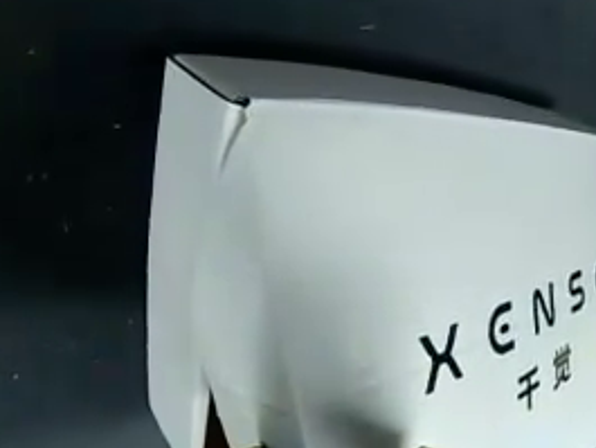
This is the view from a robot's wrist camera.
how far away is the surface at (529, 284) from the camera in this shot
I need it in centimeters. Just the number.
13.7
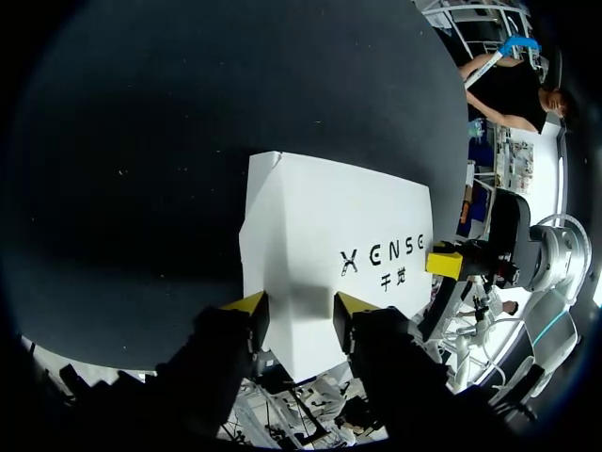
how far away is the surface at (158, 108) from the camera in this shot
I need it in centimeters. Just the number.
8.5
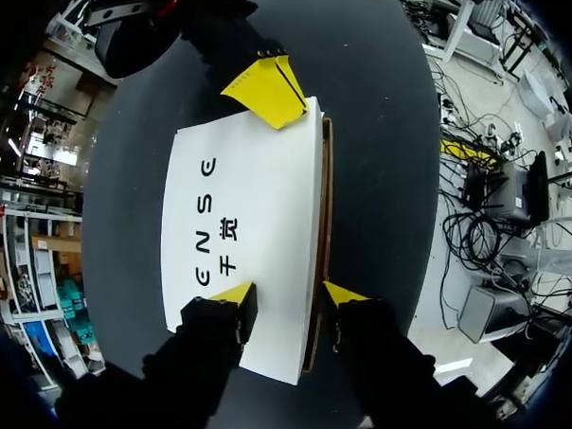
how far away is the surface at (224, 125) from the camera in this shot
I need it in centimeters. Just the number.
13.9
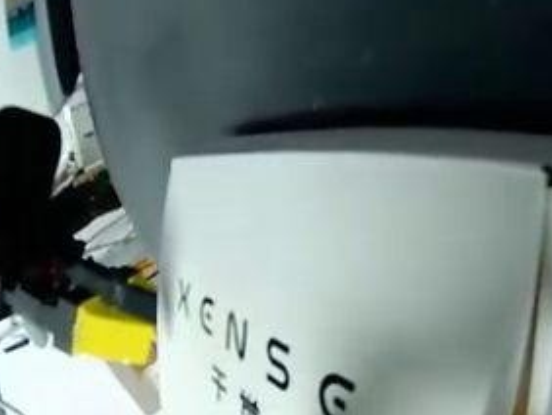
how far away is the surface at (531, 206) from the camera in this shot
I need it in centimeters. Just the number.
6.4
